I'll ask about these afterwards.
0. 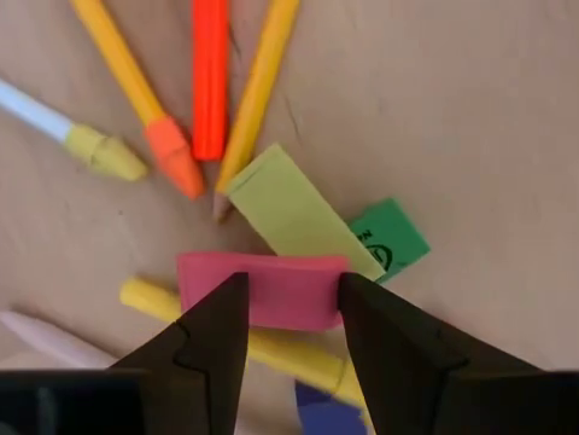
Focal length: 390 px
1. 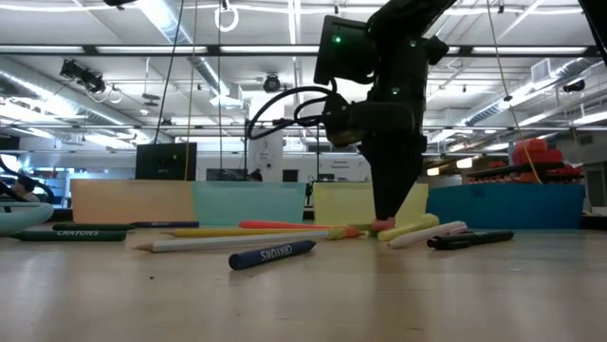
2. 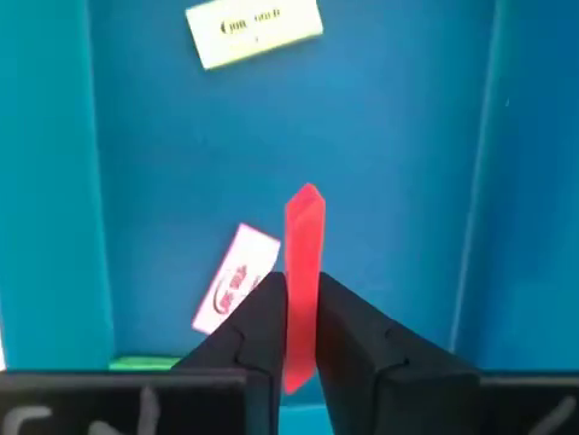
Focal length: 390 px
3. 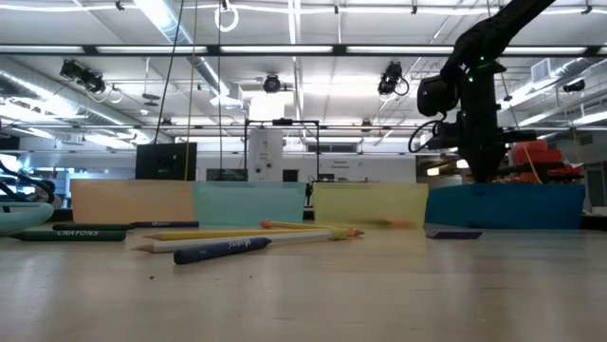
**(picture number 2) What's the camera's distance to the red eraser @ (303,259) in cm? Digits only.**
8.9

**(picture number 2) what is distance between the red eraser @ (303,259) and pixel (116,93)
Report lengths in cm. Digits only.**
11.2

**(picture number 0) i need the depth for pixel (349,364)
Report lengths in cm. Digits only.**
11.6

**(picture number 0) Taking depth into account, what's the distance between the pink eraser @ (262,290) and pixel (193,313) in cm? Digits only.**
3.0

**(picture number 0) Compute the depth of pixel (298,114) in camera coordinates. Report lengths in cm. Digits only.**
10.3

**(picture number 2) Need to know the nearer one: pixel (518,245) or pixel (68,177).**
pixel (68,177)

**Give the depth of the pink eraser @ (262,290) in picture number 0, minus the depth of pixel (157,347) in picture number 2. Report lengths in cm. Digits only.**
-7.5

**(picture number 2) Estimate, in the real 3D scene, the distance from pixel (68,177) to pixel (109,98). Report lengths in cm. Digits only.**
3.7

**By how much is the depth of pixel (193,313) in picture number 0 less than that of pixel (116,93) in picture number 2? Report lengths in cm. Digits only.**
7.6

